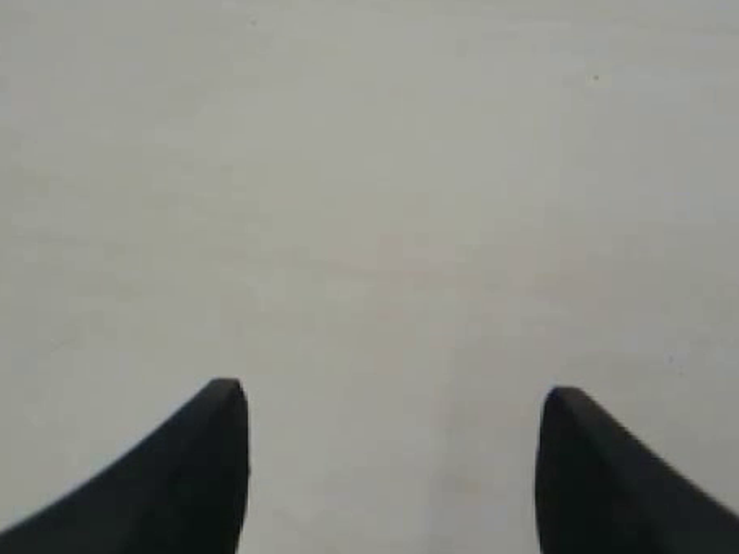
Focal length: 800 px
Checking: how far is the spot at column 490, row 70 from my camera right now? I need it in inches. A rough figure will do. about 13 inches
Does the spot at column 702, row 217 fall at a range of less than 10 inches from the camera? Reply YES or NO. NO
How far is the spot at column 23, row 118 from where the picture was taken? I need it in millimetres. about 319 millimetres
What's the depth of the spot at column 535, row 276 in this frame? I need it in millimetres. about 287 millimetres
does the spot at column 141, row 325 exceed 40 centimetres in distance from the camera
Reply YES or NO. NO
